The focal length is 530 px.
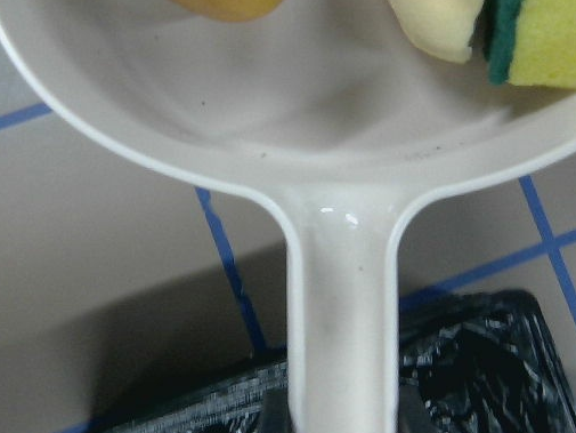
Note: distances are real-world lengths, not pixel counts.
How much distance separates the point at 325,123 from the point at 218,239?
0.697 ft

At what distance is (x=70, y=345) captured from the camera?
38.9cm

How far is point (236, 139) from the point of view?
0.205m

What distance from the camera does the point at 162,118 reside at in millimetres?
201

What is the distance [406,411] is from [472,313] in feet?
0.554

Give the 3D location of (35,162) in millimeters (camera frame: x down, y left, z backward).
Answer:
(-40, 188, -402)

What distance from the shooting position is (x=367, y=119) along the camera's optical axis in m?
0.203

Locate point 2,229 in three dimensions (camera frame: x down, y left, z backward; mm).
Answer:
(9, 211, -397)

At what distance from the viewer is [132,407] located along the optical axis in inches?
15.16

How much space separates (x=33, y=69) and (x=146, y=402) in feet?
0.964

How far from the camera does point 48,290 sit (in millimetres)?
393

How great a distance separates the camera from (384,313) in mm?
142

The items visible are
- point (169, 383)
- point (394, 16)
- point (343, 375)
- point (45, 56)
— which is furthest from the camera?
point (169, 383)

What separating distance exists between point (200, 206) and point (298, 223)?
0.262 meters

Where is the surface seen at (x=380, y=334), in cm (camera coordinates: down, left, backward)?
(3.2, -2.5, -14.1)

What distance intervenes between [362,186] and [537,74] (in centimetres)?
7.6

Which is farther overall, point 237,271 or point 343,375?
point 237,271

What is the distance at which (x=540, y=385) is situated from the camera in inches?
11.38

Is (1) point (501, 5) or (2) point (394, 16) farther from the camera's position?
(2) point (394, 16)

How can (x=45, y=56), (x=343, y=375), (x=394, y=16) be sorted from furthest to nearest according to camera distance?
(x=394, y=16) → (x=45, y=56) → (x=343, y=375)

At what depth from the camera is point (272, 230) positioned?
1.314ft

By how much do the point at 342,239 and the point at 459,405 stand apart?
191 mm

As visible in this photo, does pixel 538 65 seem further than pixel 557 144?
Yes
